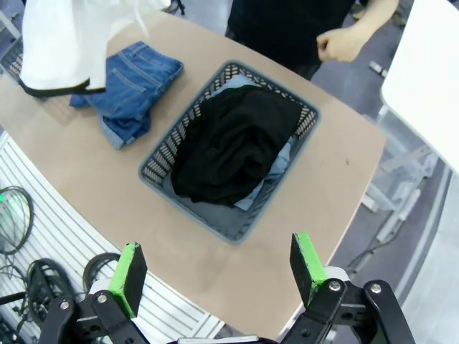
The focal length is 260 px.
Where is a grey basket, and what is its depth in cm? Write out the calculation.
Location: (232, 223)
Edges: (186, 211), (274, 82)
Size in pixels = √((274 − 186)² + (211 − 82)²) = 156 px
Actual size ≈ 32.2 cm
Depth = focal length × actual size ÷ size in pixels = 260 × 32.2 ÷ 156 = 53.7 cm
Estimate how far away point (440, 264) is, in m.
1.15
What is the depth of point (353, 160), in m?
0.58
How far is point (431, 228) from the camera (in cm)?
139.1
